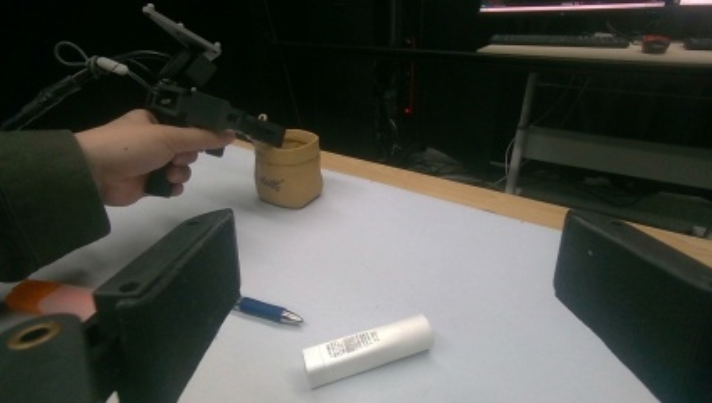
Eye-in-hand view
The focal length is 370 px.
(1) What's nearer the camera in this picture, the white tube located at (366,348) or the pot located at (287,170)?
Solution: The white tube is closer to the camera.
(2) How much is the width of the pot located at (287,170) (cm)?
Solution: Looks like 7.9 cm.
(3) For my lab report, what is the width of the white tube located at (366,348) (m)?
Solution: Around 0.023 m, I'd say.
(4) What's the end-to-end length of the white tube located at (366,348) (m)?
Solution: Probably 0.089 m.
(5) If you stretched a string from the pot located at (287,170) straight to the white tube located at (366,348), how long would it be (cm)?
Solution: I'd say 24.0 cm.
